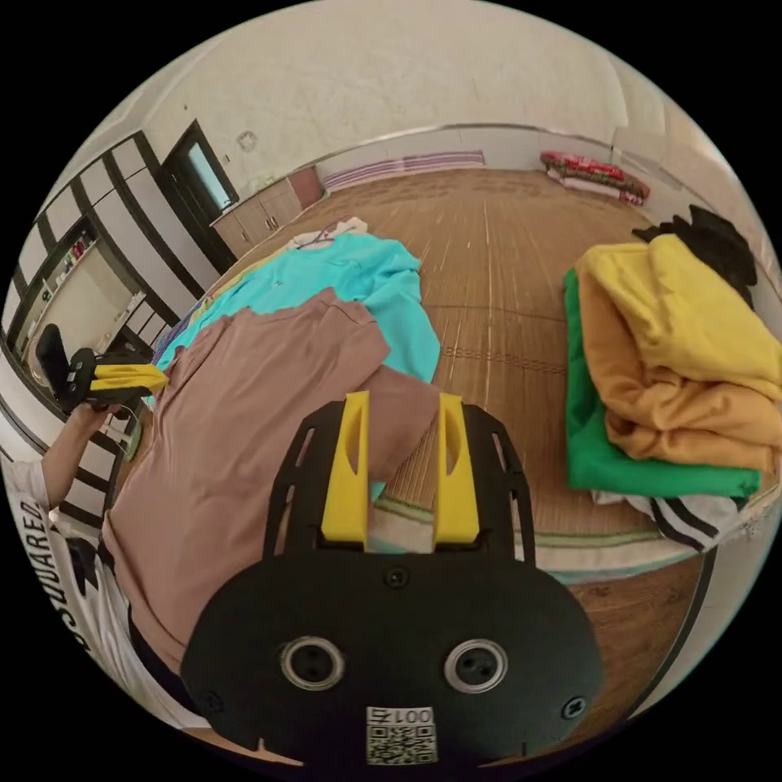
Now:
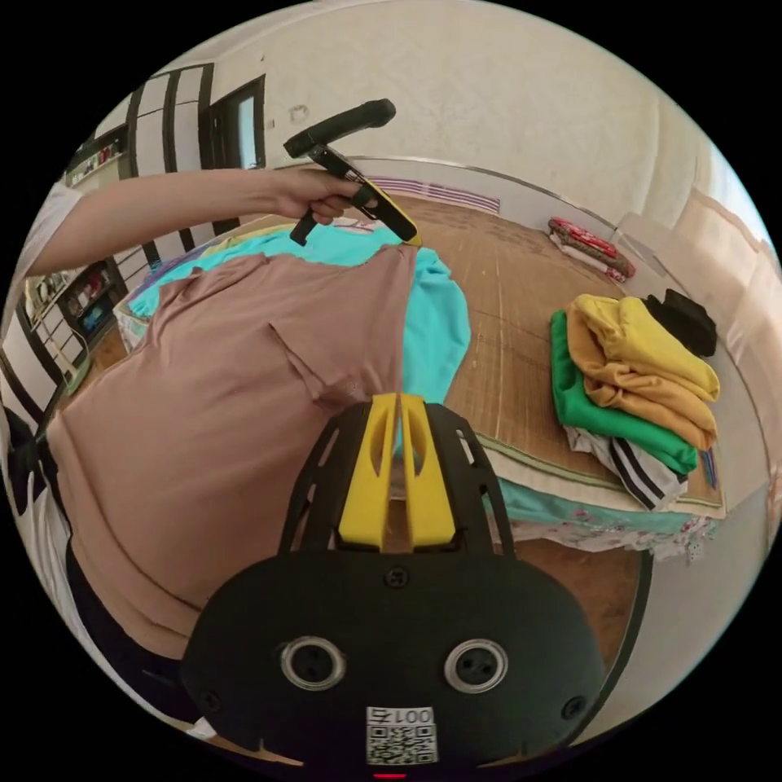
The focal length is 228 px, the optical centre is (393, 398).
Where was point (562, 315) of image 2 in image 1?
[574, 280]
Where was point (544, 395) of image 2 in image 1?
[555, 421]
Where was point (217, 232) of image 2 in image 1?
[221, 274]
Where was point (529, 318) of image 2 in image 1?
[533, 291]
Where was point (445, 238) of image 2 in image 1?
[421, 214]
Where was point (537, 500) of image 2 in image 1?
hidden
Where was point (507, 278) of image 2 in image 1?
[500, 242]
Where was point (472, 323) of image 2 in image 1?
[447, 331]
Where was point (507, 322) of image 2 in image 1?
[500, 311]
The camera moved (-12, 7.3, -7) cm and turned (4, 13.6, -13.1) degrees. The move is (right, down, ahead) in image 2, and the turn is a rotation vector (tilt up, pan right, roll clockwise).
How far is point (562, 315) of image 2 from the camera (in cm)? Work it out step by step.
Same point in image 1: (574, 280)
Lens distortion: too large to triangulate
Depth by eye: about 36.5 cm
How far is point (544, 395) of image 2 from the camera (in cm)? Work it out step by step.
Same point in image 1: (555, 421)
Lens distortion: too large to triangulate
Depth by eye: about 29.4 cm
